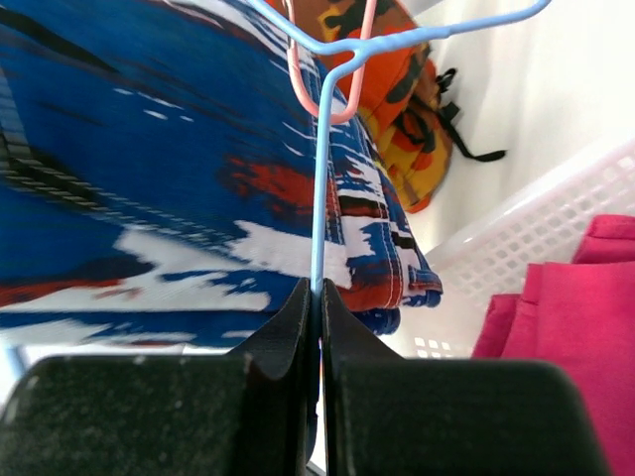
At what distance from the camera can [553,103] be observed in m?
0.39

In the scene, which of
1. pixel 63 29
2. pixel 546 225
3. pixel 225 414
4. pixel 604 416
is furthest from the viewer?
pixel 546 225

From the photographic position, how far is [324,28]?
338 millimetres

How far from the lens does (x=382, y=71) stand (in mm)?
364

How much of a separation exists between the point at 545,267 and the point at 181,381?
29.2cm

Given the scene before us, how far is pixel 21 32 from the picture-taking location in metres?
0.12

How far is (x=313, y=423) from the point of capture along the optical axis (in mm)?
98

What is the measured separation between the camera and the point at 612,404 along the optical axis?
232 mm

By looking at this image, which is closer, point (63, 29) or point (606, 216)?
point (63, 29)

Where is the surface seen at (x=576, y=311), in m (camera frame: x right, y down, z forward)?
(0.171, 0.048, 0.258)

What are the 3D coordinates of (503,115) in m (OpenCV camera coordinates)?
(0.204, -0.140, 0.433)

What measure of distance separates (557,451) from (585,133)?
409 mm

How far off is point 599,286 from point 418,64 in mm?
258

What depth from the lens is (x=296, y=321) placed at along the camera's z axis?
0.10 m

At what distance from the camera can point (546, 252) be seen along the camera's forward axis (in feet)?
0.92

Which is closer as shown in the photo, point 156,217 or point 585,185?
point 156,217

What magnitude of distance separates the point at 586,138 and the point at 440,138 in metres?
0.14
